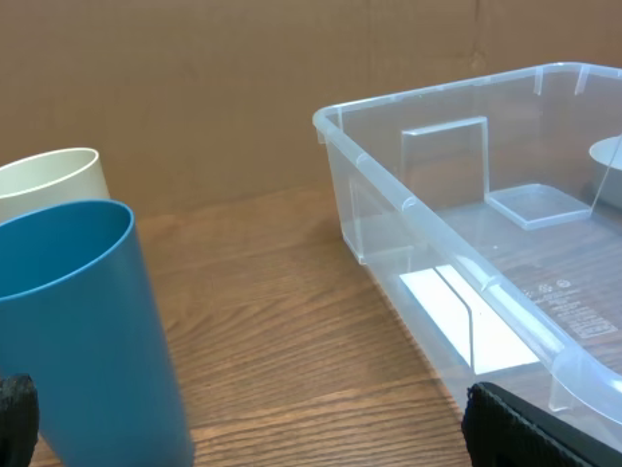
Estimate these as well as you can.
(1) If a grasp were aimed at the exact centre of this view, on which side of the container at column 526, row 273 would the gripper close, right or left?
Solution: left
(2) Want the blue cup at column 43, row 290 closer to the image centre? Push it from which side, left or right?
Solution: left
